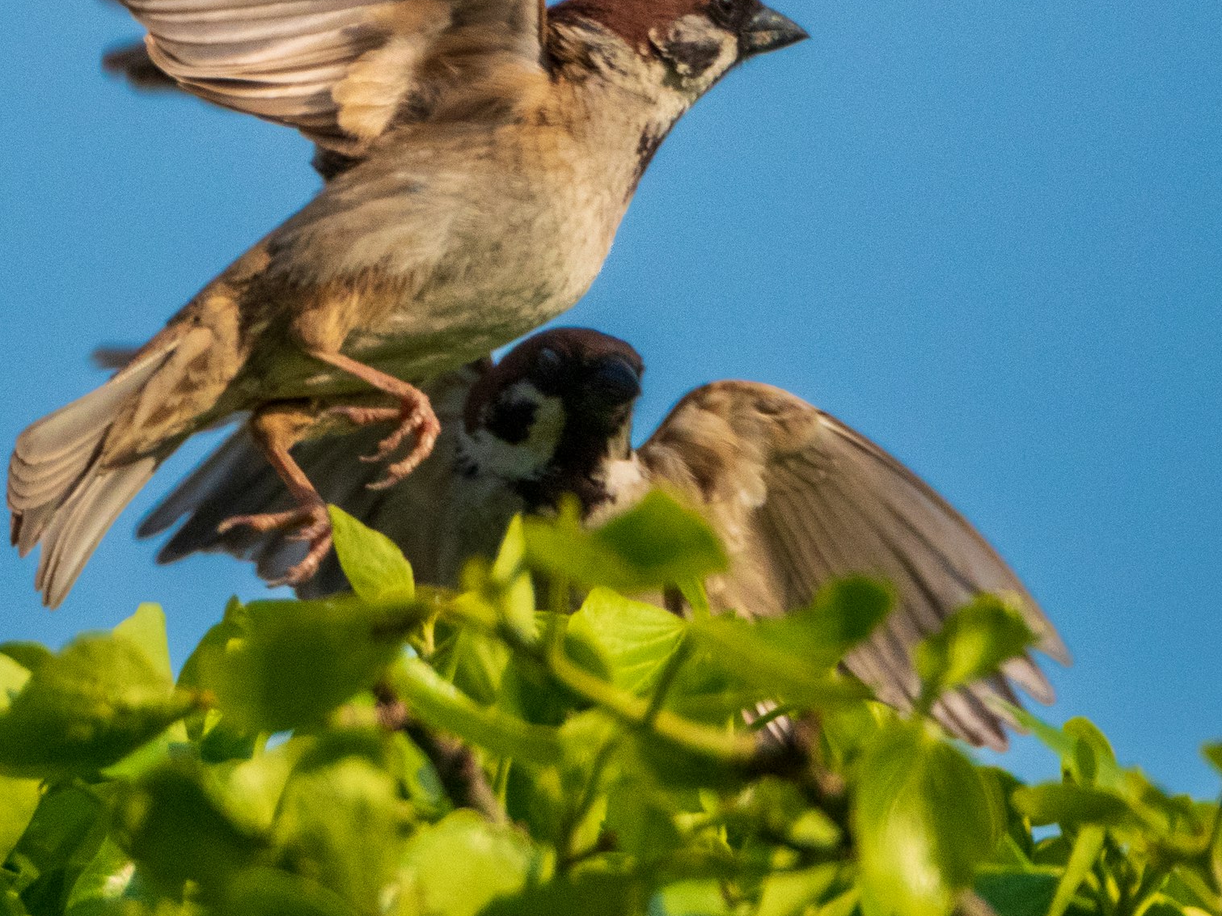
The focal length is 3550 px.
The distance between the lens and the sparrow at <596, 461> is 517 millimetres.
